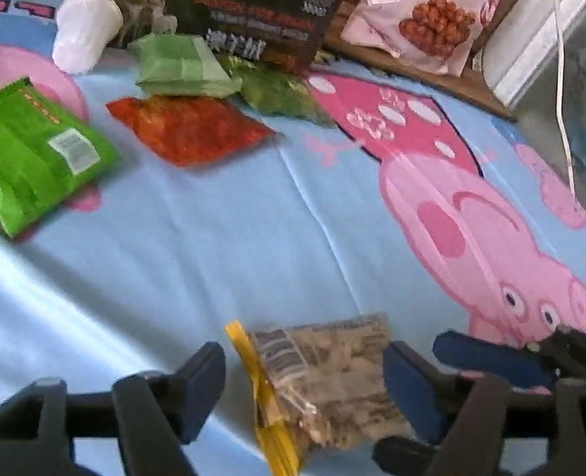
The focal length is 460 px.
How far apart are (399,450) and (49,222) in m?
0.167

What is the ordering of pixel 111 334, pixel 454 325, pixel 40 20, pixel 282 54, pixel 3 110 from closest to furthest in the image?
pixel 111 334 < pixel 3 110 < pixel 454 325 < pixel 40 20 < pixel 282 54

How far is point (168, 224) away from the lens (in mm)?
209

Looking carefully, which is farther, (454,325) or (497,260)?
(497,260)

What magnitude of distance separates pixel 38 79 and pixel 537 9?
28.96 inches

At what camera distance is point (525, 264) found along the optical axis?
1.099 feet

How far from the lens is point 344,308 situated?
22.3 centimetres

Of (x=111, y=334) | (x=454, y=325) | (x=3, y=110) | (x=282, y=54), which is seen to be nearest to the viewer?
(x=111, y=334)

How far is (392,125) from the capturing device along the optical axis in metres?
0.390

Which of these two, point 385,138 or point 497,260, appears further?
point 385,138

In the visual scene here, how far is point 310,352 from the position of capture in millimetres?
177

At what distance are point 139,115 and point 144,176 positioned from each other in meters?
0.045

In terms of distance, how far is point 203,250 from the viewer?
0.208 metres

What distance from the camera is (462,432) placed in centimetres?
7.3

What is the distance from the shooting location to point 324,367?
172mm

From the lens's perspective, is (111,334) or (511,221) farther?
(511,221)

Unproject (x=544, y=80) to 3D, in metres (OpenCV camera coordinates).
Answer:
(0.423, -0.269, 0.670)

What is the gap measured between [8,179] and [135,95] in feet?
0.390

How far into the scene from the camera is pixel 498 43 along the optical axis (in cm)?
68.8

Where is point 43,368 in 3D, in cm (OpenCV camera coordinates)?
(-8.7, 4.5, 14.0)

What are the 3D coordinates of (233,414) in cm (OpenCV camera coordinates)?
(-2.2, 6.5, 16.1)

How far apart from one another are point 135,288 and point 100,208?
0.045m
